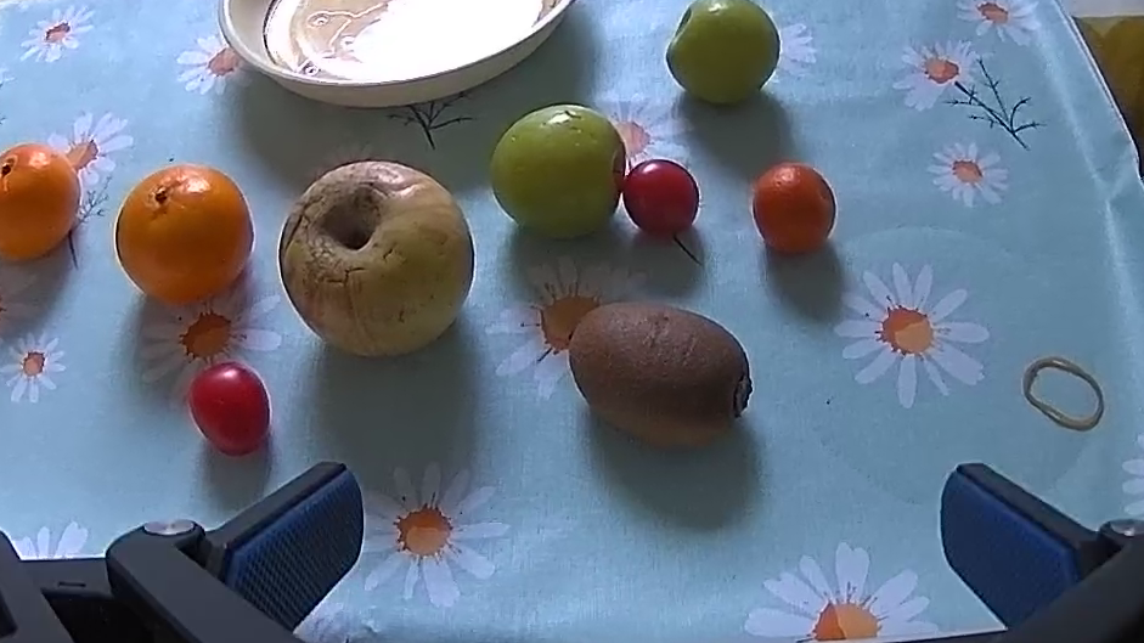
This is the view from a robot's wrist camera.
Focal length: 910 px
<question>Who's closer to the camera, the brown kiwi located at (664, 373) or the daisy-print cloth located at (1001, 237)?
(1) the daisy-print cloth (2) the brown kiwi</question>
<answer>2</answer>
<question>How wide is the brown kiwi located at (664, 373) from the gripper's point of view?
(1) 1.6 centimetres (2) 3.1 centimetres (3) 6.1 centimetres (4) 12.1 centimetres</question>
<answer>3</answer>
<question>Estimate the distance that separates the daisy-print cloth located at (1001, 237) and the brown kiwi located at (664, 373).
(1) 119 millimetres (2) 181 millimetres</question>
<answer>2</answer>
